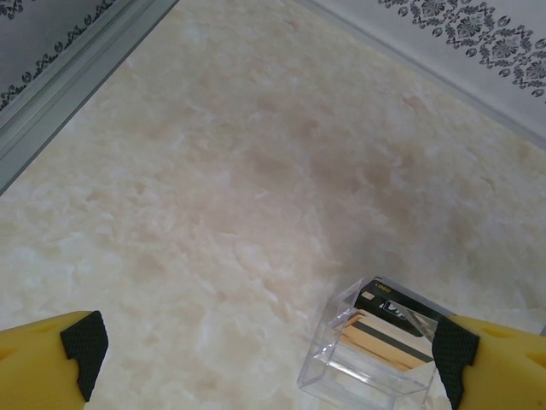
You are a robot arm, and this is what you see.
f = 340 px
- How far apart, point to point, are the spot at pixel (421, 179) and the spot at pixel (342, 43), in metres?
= 0.235
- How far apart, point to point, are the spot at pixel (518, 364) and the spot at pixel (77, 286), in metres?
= 0.351
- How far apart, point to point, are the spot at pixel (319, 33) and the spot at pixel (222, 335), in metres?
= 0.437
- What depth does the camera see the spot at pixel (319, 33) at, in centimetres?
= 49.8
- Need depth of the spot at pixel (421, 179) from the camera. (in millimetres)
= 455
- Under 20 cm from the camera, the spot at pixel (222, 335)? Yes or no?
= No
